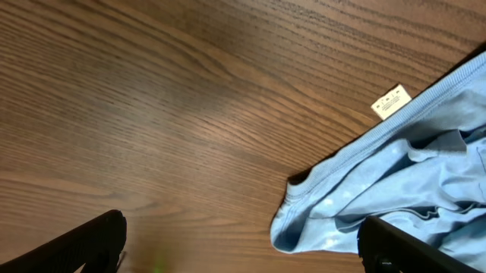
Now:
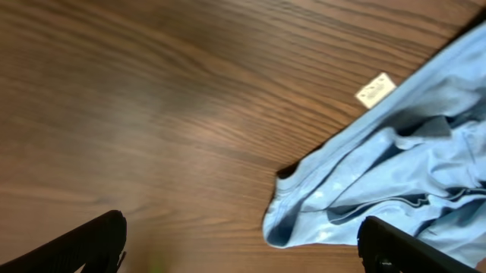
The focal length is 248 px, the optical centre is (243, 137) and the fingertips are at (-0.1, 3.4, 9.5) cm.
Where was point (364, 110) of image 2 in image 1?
[378, 120]
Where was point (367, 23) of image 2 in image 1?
[390, 36]
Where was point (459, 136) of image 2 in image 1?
[473, 151]
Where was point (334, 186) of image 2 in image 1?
[344, 194]
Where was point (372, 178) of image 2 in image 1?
[382, 188]
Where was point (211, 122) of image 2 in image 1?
[228, 124]
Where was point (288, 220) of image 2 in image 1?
[296, 225]
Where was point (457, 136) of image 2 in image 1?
[471, 150]
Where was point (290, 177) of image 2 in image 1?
[301, 184]
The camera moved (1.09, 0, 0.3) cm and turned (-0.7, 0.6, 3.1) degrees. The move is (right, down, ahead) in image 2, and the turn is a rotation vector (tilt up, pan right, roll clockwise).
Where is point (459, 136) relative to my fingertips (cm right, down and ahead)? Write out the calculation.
Match in image 1: (473, 151)
Lens distortion: small
With the camera's turn undone = (473, 151) rotated by (0.7, -0.6, -3.1) degrees = (468, 136)
Parallax in x = 468 - 459 = 9 px, too small to triangulate
Depth ≈ 21.6 cm
Right of the camera ≈ 19.1 cm
Down from the camera ≈ 0.0 cm
From the fingertips = (right, down, depth) - fingertips = (19.1, 0.0, 21.6) - (-0.1, 3.4, 9.5) = (19.2, -3.4, 12.1) cm
Would the fingertips close on that exact spot? no
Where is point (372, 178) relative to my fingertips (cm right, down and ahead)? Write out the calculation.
Match in image 1: (382, 188)
Lens distortion: small, but the parallax is too slight for a reliable depth
Depth ≈ 24.8 cm
Right of the camera = (x - centre x) * depth / focal length = (372 - 243) * 24.8 / 248 = 12.9 cm
Down from the camera = (y - centre y) * depth / focal length = (178 - 137) * 24.8 / 248 = 4.1 cm
From the fingertips = (right, down, depth) - fingertips = (12.9, 4.1, 24.8) - (-0.1, 3.4, 9.5) = (13.0, 0.7, 15.3) cm
Would the fingertips close on that exact spot? no
